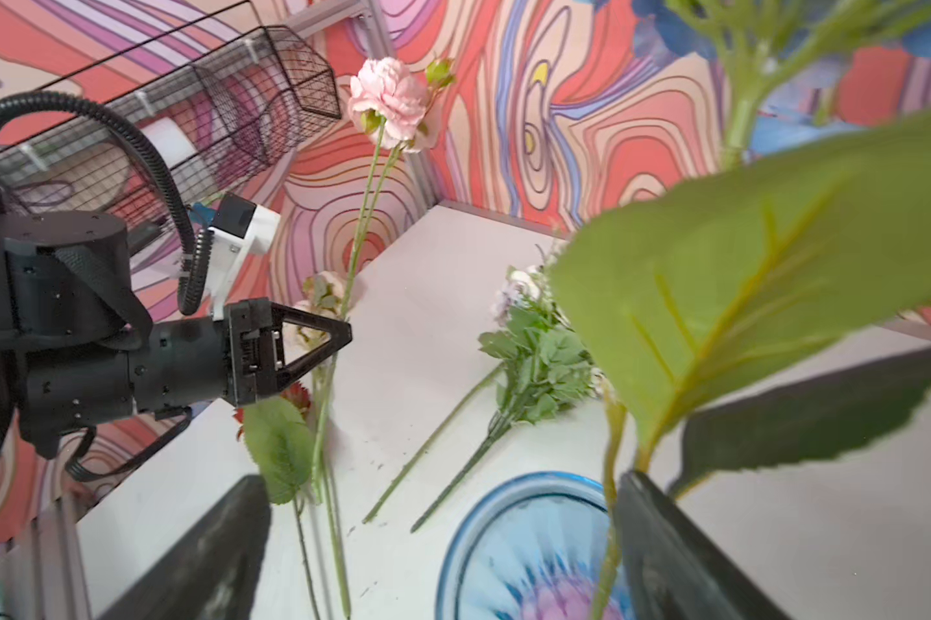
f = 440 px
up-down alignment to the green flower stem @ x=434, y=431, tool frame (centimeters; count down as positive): 31
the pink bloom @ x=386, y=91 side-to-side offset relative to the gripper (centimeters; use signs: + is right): -4
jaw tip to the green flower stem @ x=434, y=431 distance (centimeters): 43
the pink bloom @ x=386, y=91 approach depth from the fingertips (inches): 13
